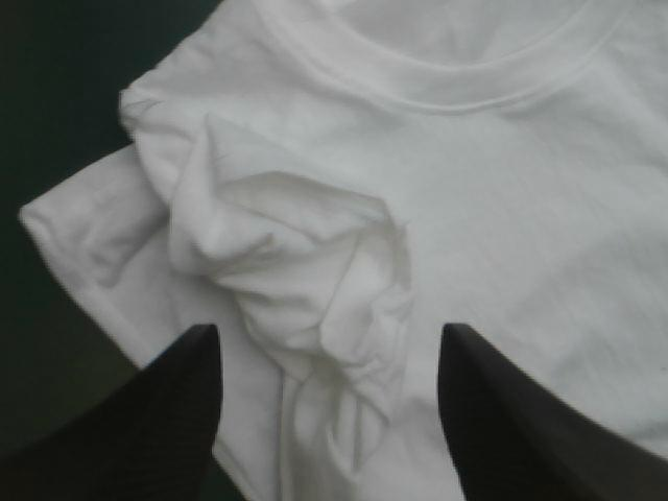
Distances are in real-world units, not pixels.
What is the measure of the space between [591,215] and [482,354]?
0.615 feet

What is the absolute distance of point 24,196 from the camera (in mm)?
253

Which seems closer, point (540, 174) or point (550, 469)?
point (550, 469)

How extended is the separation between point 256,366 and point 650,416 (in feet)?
0.651

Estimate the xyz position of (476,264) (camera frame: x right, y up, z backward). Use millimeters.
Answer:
(72, -20, -255)

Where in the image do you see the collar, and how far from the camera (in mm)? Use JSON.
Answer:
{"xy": [459, 73], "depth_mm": 248}

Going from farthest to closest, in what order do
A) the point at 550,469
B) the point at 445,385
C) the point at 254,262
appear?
the point at 254,262 → the point at 445,385 → the point at 550,469

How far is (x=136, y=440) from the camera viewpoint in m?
0.072

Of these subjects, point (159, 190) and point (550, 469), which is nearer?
point (550, 469)

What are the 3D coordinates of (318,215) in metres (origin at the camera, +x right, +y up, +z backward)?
(-0.005, 0.004, -0.247)

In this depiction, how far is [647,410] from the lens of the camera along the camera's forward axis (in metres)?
0.260

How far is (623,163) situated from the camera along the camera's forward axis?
10.02 inches

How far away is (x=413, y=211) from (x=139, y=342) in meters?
0.149

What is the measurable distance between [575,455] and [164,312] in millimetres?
217

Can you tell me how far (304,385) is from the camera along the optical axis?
9.69 inches

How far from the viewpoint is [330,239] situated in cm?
24.5

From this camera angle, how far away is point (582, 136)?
9.98 inches

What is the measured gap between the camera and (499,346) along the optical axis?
25.6cm
